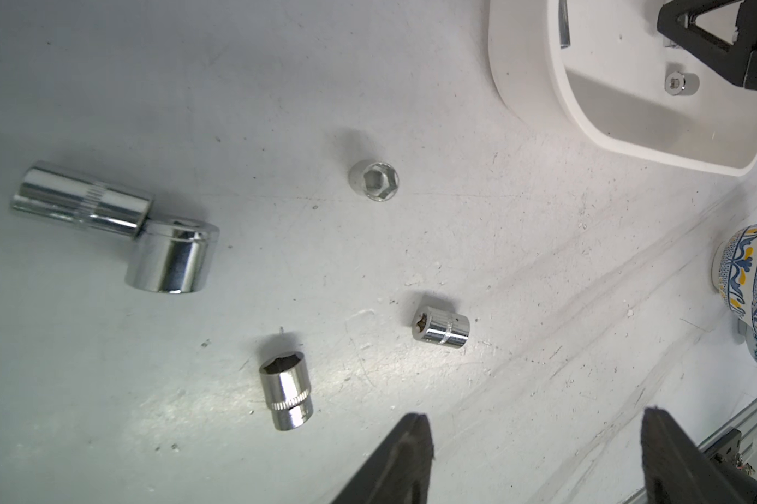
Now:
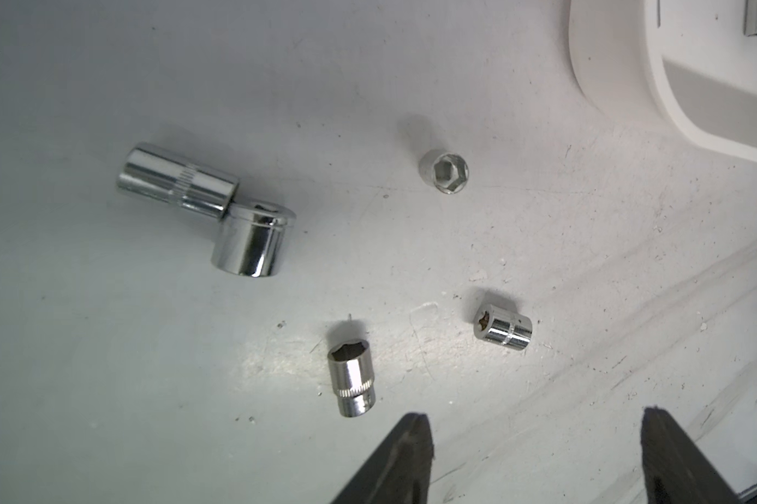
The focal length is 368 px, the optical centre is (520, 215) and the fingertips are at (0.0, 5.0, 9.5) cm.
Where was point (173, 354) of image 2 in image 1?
[80, 385]
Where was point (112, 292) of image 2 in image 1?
[3, 323]
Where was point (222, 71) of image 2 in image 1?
[131, 87]
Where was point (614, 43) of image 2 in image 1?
[527, 61]
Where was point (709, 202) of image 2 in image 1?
[627, 200]
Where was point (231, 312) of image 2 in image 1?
[148, 334]
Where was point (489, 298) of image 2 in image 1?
[426, 301]
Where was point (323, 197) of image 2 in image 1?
[248, 210]
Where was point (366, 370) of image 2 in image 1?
[301, 381]
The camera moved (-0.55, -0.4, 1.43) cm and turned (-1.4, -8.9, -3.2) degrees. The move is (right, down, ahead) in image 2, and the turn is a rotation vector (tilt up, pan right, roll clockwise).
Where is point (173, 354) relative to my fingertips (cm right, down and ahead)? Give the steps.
Match in image 1: (80, 385)
Lens distortion: small
Corrected for the turn = (80, 385) rotated by (1.4, 8.9, 3.2) degrees = (194, 331)
Parallax in y = 331 − 354 = -23 px
Pixels from centre = 331 − 215 = 116 px
Depth = (focal length × move down − pixels from centre × move ahead) ÷ parallax = (368 × (-0.4) − 116 × 1.43) ÷ (-23) = (-147.2 − 165.88) ÷ (-23) = -313.08 ÷ (-23) = 13.6 cm
Right of the camera ≈ -12.9 cm
Down from the camera ≈ 4.8 cm
From the fingertips = (right, down, depth) − fingertips = (-12.9, 4.8, 13.6) − (0.0, 5.0, 9.5) = (-12.9, -0.2, 4.1) cm
Between the fingers? no
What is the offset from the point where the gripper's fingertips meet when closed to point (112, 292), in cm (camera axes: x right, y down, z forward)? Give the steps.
Match in image 1: (3, 323)
Lens distortion: small
Corrected for the turn = (3, 323) rotated by (1.4, 8.9, 3.2) degrees = (142, 273)
Parallax in x = 142 − 112 = 30 px
Pixels from centre = 142 − 520 = -378 px
Depth = (focal length × move right − pixels from centre × move ahead) ÷ parallax = (368 × (-0.55) − (-378) × 1.43) ÷ 30 = (-202.4 − (-540.54)) ÷ 30 = 338.14 ÷ 30 = 11.3 cm
Right of the camera ≈ -12.6 cm
Down from the camera ≈ 2.2 cm
From the fingertips = (right, down, depth) − fingertips = (-12.6, 2.2, 11.3) − (0.0, 5.0, 9.5) = (-12.6, -2.8, 1.8) cm
Between the fingers? no
